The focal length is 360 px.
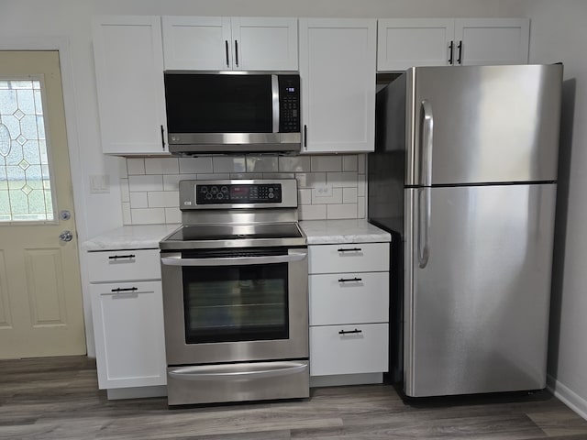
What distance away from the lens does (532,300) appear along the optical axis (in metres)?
1.83

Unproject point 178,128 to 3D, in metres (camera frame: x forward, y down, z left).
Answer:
(2.01, -0.52, 0.65)

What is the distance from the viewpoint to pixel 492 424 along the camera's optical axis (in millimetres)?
1762

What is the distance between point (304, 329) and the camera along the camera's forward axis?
75.4 inches

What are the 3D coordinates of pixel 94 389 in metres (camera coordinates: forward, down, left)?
(2.11, 1.00, 1.18)

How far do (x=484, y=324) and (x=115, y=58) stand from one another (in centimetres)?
245

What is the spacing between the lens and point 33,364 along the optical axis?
240 centimetres

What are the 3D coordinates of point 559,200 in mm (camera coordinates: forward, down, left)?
(1933, -107, -1448)

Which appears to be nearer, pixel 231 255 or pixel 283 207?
pixel 231 255

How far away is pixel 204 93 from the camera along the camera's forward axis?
1.98m

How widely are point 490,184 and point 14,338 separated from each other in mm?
3145

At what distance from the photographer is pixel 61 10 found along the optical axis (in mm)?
2223

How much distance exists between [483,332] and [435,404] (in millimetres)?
484

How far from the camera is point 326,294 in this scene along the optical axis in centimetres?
195

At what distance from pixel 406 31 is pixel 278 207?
1313 millimetres

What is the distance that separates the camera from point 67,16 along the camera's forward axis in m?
2.23

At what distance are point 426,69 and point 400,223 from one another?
0.75 meters

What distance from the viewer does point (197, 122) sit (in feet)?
6.57

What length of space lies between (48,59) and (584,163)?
10.3 feet

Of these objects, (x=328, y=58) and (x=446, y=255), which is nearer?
(x=446, y=255)

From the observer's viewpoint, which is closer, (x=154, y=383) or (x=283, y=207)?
(x=154, y=383)
